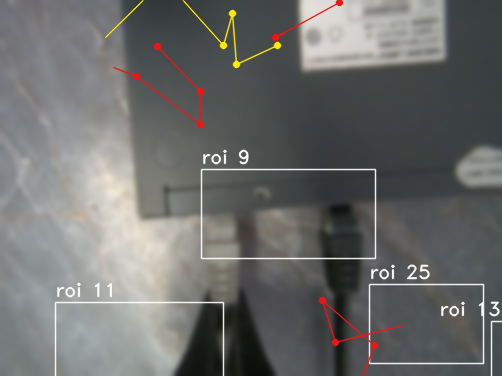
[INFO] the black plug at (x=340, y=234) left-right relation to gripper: Right
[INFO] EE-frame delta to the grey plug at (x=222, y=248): Right by 0.0 inches, up by 1.2 inches, back by 0.1 inches
